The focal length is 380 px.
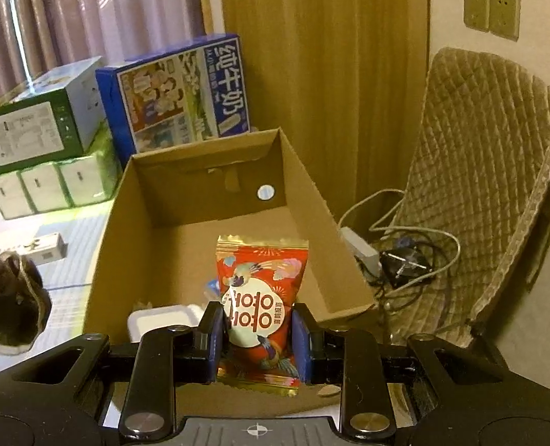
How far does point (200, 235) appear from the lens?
0.55 metres

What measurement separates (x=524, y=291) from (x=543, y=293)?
0.06m

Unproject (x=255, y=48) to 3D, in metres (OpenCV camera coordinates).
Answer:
(-0.040, -0.376, 0.772)

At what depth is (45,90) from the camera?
1.775 ft

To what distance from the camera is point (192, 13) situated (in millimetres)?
1369

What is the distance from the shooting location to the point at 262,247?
15.2cm

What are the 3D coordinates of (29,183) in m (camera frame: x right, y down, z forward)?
(-0.448, -0.072, 0.601)

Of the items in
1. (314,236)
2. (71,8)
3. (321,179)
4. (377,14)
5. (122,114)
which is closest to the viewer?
(314,236)

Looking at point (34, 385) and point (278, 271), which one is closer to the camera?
point (34, 385)

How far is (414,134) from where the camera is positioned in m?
0.98

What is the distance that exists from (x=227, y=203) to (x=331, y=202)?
528 millimetres

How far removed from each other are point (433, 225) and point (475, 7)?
0.50 m

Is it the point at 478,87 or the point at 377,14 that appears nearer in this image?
the point at 478,87

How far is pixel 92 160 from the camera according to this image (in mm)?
603

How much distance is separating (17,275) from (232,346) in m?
0.13

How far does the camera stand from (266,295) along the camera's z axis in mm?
140

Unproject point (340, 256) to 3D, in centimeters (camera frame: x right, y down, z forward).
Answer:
(5.7, 2.9, 32.8)

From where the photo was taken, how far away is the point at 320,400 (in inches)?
12.22

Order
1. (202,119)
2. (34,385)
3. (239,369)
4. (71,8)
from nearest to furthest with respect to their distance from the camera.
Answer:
(34,385), (239,369), (202,119), (71,8)

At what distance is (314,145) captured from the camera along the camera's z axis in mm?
936

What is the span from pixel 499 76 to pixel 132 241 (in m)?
0.66

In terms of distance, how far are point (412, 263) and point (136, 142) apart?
66.6cm

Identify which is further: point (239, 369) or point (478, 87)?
point (478, 87)
